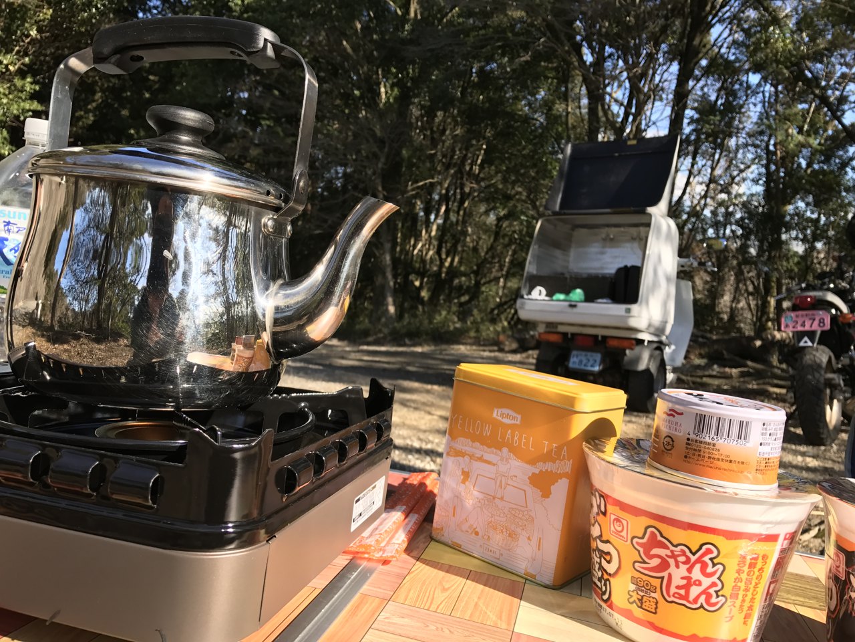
Checking the stainless steel kettle located at [170, 246] against the yellow lipton tea tin located at [522, 468], the farther from the camera turns out to be the yellow lipton tea tin.
The depth of the surface at [21, 316] is 47.3 centimetres.
Between the cup ramen lid located at [640, 465] and the stainless steel kettle located at [170, 246], the distance is 30.5 centimetres.
The camera sees the kettle lid located at [165, 162] at a depth of 45.6 centimetres.
From where the picture was taken, the cup ramen lid located at [640, 465] is about 46.5 centimetres away.
In the comparison between the surface at [324, 307] and the canned fish tin located at [718, 439], the closer to the camera is the canned fish tin located at [718, 439].
When the surface at [27, 447] and the surface at [41, 249] are compared by distance to the camera, the closer is the surface at [27, 447].
